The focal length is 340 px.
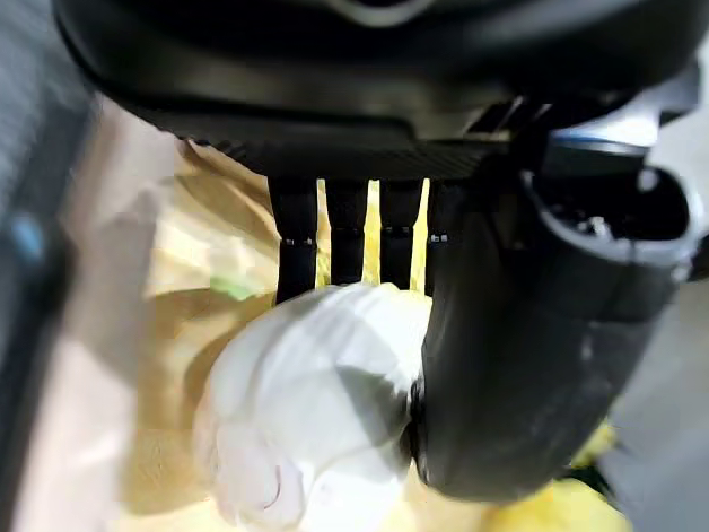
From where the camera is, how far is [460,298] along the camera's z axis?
0.056 metres

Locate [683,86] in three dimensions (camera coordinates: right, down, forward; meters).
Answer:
(0.042, -0.023, 0.043)

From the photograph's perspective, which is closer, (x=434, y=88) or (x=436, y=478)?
(x=434, y=88)

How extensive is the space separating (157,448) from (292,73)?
12.7 centimetres

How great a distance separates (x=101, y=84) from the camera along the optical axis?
4.9 cm

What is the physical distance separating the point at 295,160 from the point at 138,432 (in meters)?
0.106

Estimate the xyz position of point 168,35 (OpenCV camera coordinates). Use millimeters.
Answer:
(-22, -27, 43)

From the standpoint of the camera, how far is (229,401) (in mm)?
84

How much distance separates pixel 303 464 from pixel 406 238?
0.103 m

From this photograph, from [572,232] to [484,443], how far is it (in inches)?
1.62

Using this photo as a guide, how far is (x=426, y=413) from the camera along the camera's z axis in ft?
0.229

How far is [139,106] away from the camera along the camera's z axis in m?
0.052

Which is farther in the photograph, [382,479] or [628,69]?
[382,479]

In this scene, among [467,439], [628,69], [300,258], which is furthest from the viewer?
[300,258]

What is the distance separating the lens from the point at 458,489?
0.069 meters

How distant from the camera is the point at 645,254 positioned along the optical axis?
1.43 inches

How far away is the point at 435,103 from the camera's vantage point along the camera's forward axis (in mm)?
46

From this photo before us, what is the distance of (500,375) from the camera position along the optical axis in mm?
51

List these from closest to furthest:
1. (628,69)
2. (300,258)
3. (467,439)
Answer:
(628,69) → (467,439) → (300,258)

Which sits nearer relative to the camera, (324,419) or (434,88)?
(434,88)

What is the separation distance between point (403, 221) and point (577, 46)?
0.367ft

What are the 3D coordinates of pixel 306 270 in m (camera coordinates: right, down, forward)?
(-0.017, 0.002, 0.127)
